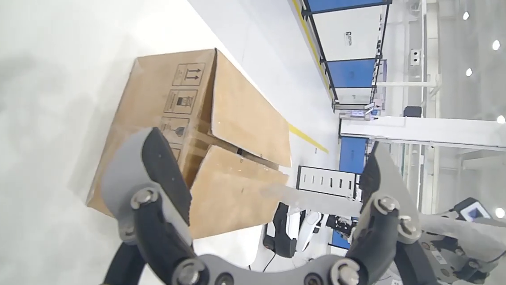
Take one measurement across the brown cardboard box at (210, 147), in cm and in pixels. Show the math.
True size ≈ 31.8 cm
Endpoints: (115, 116), (278, 169)
Size in the image = √((278 − 115)² + (169 − 116)²) = 171 px
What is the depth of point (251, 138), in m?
0.34
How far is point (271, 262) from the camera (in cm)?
263.5
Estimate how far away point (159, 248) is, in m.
0.07
